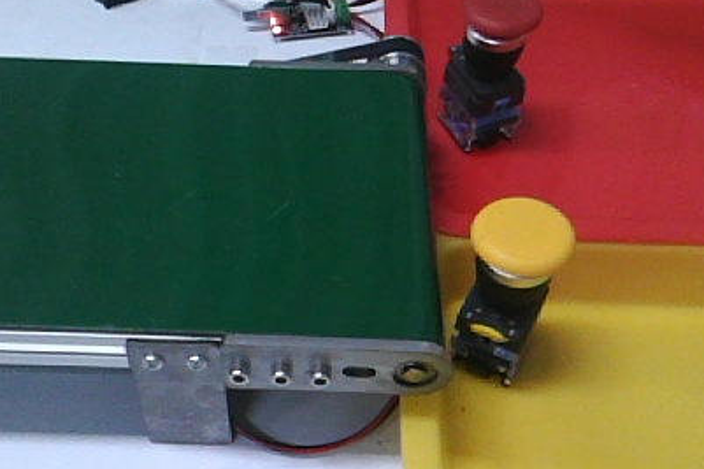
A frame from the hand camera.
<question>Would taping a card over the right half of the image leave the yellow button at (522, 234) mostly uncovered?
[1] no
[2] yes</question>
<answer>1</answer>
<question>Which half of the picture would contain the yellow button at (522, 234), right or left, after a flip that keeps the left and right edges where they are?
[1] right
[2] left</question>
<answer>1</answer>
